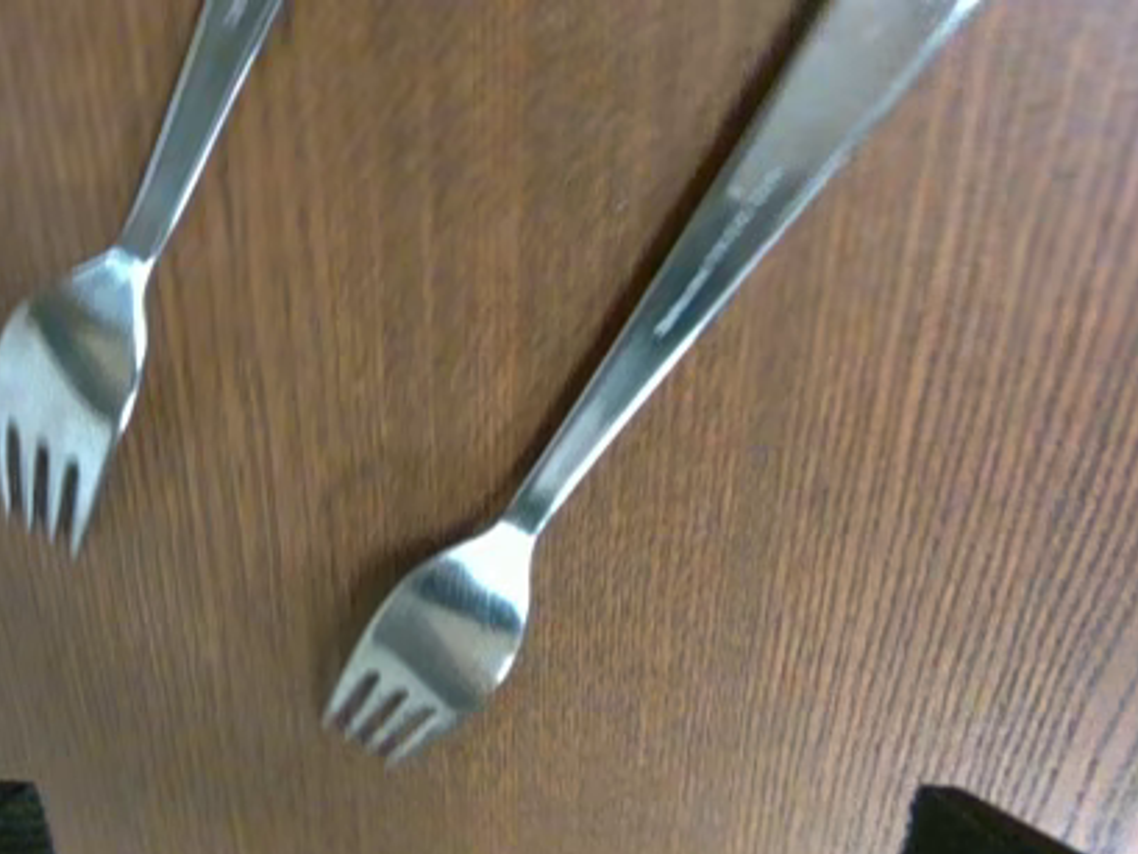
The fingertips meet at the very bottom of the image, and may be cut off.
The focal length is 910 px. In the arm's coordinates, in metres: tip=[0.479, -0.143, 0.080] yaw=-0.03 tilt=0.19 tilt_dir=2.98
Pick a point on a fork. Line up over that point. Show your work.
Fork: pixel (438, 643)
Spot straight below the gripper: (551, 512)
Error right in the image ≈ -0.020 m
Error up in the image ≈ -0.028 m
Image right, in the arm's axes = (cos(yaw), sin(yaw)) = (cos(-0.03), sin(-0.03)) = (1.000, -0.030)
Image up, in the arm's axes = (-sin(yaw), cos(yaw)) = (0.030, 1.000)
Move = error right × image right + error up × image up = -0.020 × (1.000, -0.030) + (-0.028) × (0.030, 1.000) = (-0.021, -0.027) m
Target = tip + move = (0.479, -0.143) + (-0.021, -0.027) = (0.458, -0.170) m
Distance to move = √((-0.021)² + (-0.027)²) = 0.034 m
Lined up before moving (within 0.02 m)? 0.034 ≥ 0.02, so no
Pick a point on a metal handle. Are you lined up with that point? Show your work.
Metal handle: pixel (872, 43)
Spot straight below the gripper: (551, 512)
Error right in the image ≈ 0.045 m
Error up in the image ≈ 0.079 m
Image right, in the arm's axes = (cos(yaw), sin(yaw)) = (cos(-0.03), sin(-0.03)) = (1.000, -0.030)
Image up, in the arm's axes = (-sin(yaw), cos(yaw)) = (0.030, 1.000)
Move = error right × image right + error up × image up = 0.045 × (1.000, -0.030) + 0.079 × (0.030, 1.000) = (0.047, 0.078) m
Target = tip + move = (0.479, -0.143) + (0.047, 0.078) = (0.526, -0.065) m
Distance to move = √(0.047² + 0.078²) = 0.091 m
Lined up (within 0.02 m)? 0.091 ≥ 0.02, so no
